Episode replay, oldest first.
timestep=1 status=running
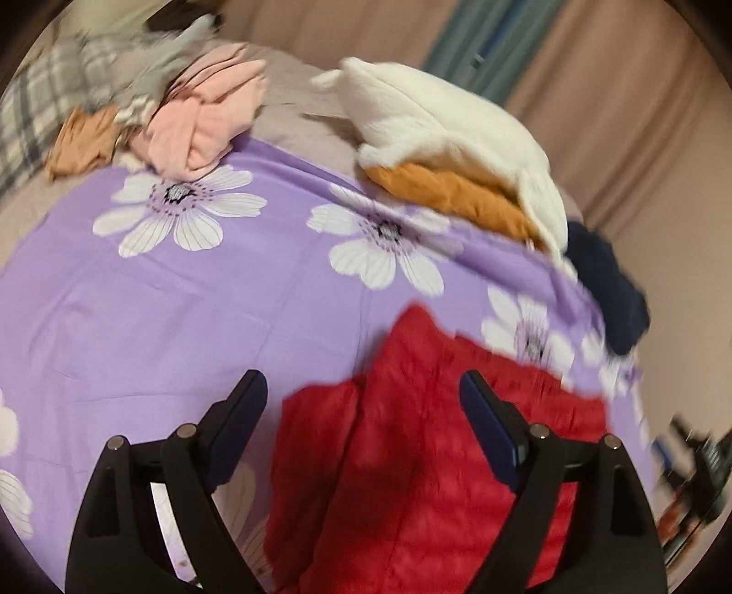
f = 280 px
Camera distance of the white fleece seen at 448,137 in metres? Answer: 0.337
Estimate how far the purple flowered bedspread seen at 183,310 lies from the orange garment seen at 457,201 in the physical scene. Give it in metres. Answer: 0.375
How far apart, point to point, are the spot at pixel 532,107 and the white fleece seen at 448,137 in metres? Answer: 0.953
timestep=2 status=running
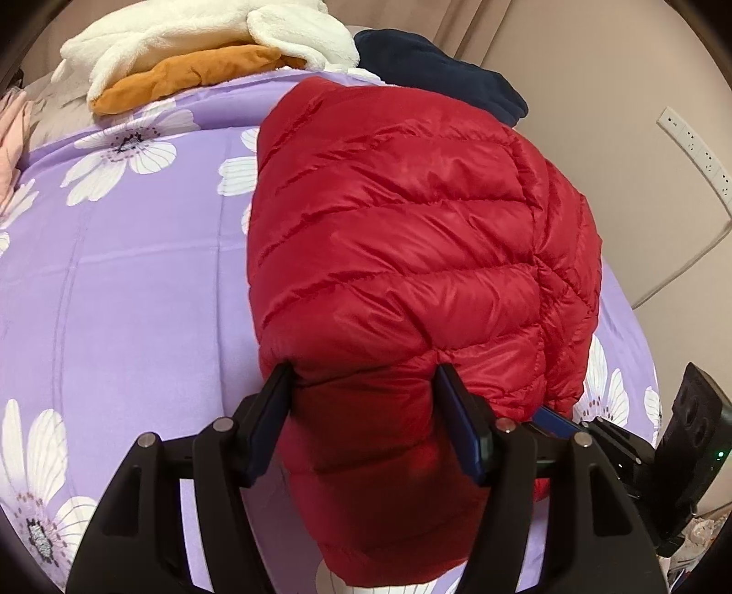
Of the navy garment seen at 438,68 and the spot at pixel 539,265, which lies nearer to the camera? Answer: spot at pixel 539,265
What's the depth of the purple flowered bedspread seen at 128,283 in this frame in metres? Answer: 0.166
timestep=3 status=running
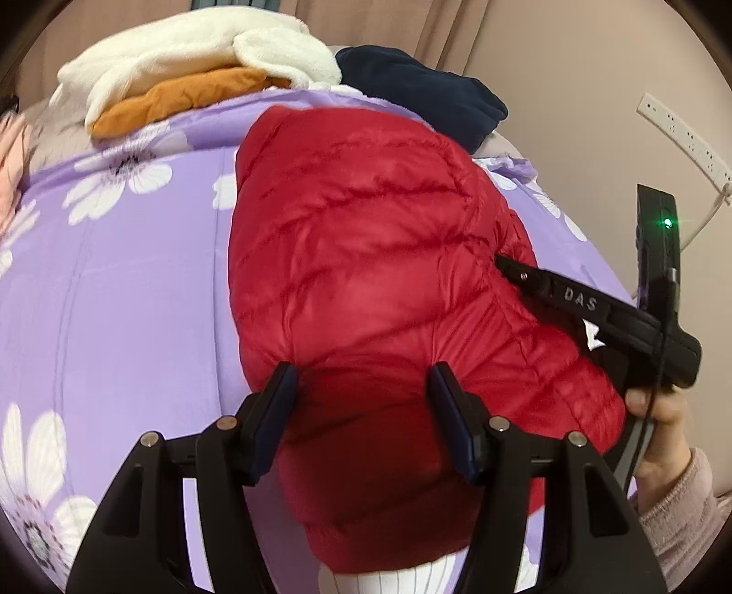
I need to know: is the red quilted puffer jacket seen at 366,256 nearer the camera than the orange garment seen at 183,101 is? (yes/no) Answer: Yes
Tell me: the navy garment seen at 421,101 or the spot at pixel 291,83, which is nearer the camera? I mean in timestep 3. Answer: spot at pixel 291,83
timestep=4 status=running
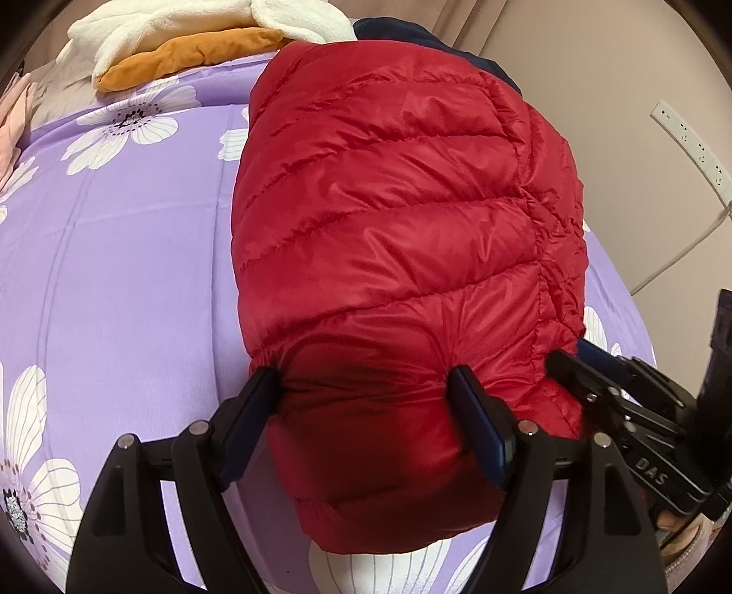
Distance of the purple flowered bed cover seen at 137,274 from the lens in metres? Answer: 0.149
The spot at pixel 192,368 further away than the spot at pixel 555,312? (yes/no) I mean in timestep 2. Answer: Yes
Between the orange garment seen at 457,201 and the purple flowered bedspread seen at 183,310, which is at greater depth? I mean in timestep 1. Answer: orange garment
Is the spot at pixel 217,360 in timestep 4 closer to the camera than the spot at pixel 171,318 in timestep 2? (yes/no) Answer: Yes
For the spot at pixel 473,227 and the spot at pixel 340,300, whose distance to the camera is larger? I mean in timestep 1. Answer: spot at pixel 473,227
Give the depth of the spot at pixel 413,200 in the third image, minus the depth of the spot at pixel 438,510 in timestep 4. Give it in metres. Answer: 0.051
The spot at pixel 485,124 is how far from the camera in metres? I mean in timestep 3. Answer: 0.380
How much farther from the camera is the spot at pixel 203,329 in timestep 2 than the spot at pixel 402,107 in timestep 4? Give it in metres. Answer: 0.077
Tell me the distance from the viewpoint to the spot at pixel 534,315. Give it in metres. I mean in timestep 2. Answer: 0.118
